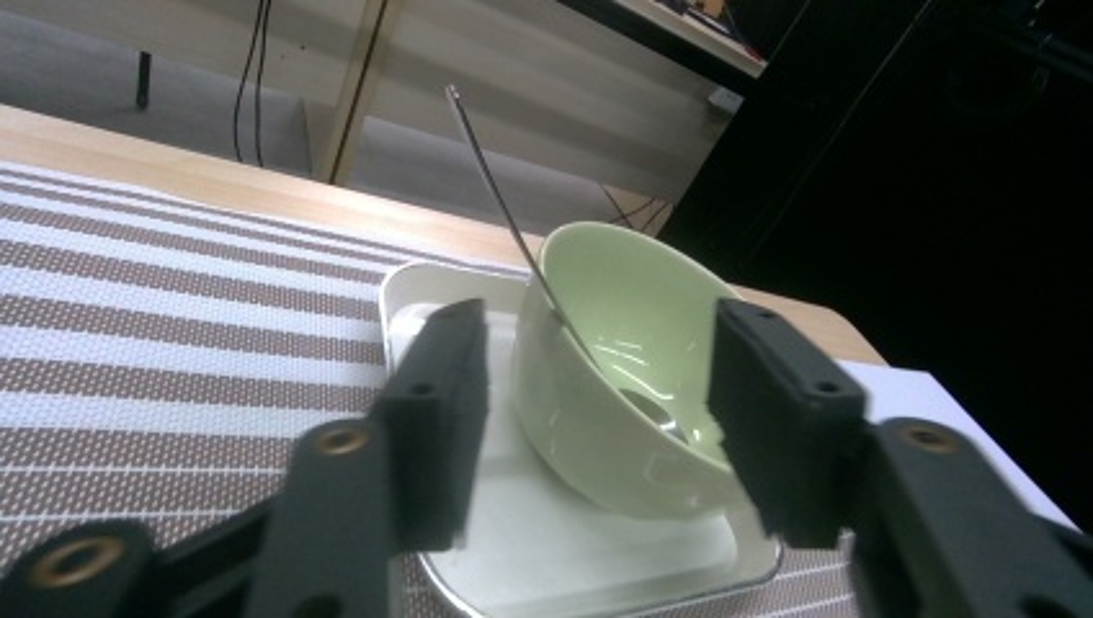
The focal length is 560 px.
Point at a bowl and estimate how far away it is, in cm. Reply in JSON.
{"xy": [635, 292], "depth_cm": 24.7}
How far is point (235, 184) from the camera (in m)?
0.286
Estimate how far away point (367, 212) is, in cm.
32.1
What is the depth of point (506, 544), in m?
0.180
